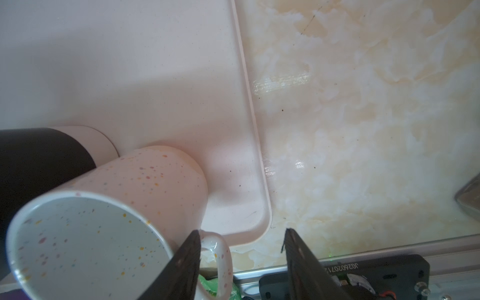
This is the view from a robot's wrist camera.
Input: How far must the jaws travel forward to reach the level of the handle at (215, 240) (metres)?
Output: 0.007 m
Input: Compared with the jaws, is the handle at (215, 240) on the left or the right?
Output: left
